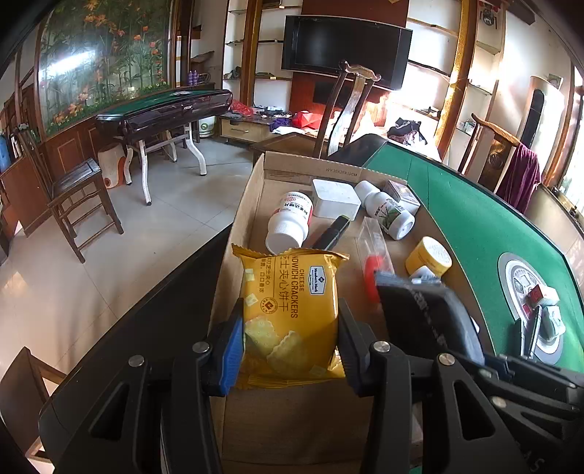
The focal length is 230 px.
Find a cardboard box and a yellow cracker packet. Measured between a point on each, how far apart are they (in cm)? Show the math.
Cardboard box: pixel (307, 428), depth: about 10.2 cm
Yellow cracker packet: pixel (291, 305), depth: about 10.4 cm
Difference in the image plane: about 8.2 cm
Depth difference = 10.4 - 10.2 = 0.2 cm
Distance = sqrt(difference in the image plane^2 + depth difference^2) = sqrt(8.2^2 + 0.2^2) = 8.2 cm
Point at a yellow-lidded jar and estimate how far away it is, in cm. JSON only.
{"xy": [429, 252], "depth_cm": 18.0}
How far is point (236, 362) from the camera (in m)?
0.09
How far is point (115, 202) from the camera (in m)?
1.46
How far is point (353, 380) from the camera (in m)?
0.07
